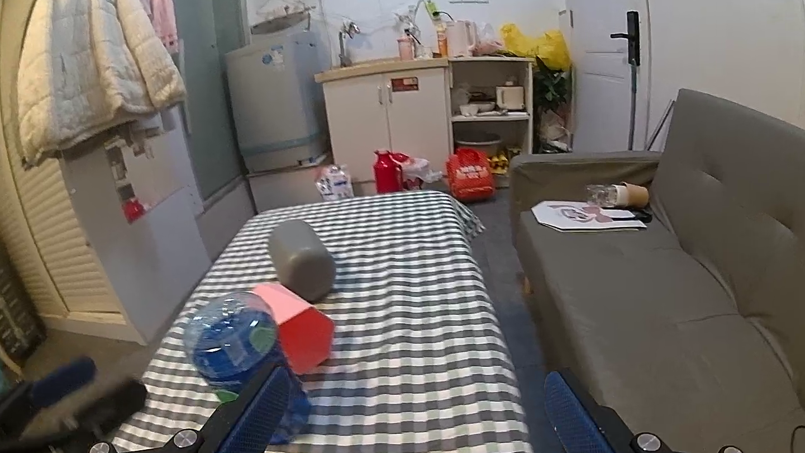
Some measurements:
Prompt: will need to grip the grey cylinder, how wide is it
Tell me briefly.
Response: The grey cylinder measures 0.064 m across.

Prompt: Report the depth value at the grey cylinder. Tell me briefly.
Response: From the lens, the grey cylinder is about 0.364 m away.

